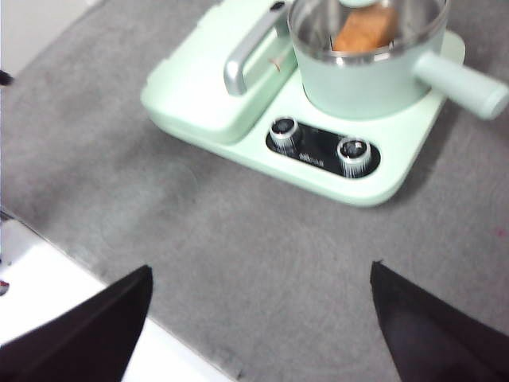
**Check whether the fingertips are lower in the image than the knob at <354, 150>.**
yes

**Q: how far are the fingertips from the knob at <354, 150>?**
266 millimeters

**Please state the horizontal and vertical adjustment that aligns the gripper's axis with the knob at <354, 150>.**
right: 94 millimeters, down: 22 millimeters

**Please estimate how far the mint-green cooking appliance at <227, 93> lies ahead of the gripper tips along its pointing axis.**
344 millimeters

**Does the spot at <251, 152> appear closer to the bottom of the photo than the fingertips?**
no

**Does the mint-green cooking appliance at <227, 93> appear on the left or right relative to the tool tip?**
left

